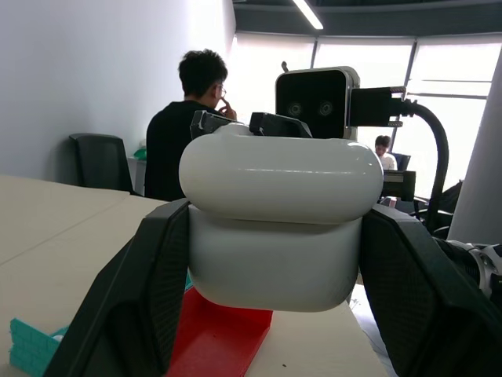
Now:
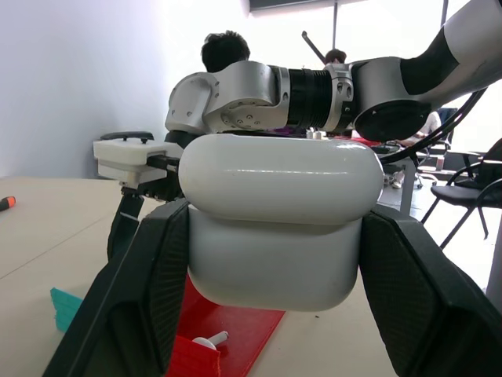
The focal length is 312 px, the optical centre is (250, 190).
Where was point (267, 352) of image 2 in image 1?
out of view
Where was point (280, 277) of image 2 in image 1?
moved
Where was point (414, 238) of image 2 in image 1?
on the gripper
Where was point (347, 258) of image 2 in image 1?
on the gripper
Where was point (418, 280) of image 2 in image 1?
on the gripper
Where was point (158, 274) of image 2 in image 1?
on the gripper
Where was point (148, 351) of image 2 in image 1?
on the gripper
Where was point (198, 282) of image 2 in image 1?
on the gripper
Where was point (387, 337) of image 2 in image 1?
on the gripper
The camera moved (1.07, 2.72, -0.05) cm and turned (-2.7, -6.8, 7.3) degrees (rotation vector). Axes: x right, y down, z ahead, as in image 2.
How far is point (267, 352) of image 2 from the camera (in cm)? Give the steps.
Match in image 1: out of view, so can't triangulate
Estimated depth ≈ 22.1 cm
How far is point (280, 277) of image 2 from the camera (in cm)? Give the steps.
Match in image 1: it moved, so can't triangulate
Estimated depth ≈ 8.7 cm
